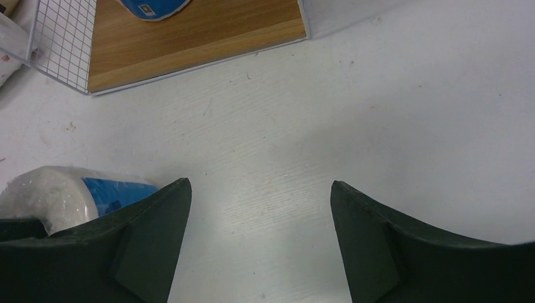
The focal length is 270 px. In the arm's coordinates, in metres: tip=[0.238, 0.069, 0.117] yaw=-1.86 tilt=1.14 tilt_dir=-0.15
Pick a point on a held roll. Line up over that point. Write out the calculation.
Held roll: at (57, 196)
Where the gripper would land: (296, 199)
Gap right in the image ≈ -0.163 m
Gap up in the image ≈ -0.003 m
Image right, in the arm's axes = (cos(yaw), sin(yaw)) = (cos(-1.86), sin(-1.86)) = (-0.285, -0.958)
Image up, in the arm's axes = (-sin(yaw), cos(yaw)) = (0.958, -0.285)
Move = gap right · image right + gap up · image up = -0.163 · (-0.285, -0.958) + (-0.003) · (0.958, -0.285) = (0.044, 0.157) m
Goal = tip + move = (0.238, 0.069) + (0.044, 0.157) = (0.282, 0.226) m
Length of the move = √(0.044² + 0.157²) = 0.163 m
Lined up before the move (within 0.02 m)? 0.163 ≥ 0.02, so no
